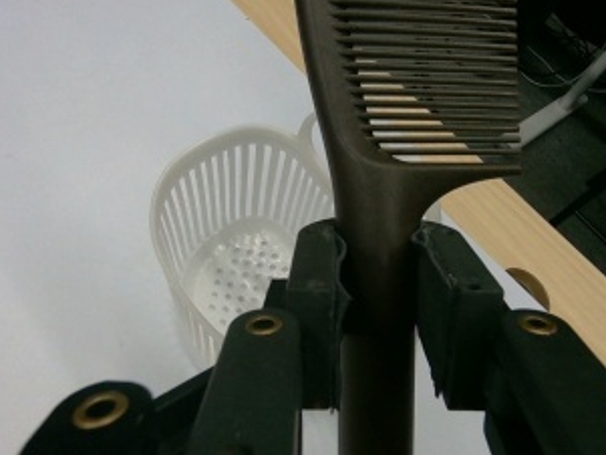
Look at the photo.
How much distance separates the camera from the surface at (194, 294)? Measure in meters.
0.272 m
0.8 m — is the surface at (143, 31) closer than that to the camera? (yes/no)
Yes
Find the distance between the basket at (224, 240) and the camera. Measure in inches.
11.2 in
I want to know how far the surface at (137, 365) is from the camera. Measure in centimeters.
25.0 cm
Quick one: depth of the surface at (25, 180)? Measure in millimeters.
296 mm
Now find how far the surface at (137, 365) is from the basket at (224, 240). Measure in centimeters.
8.7 cm
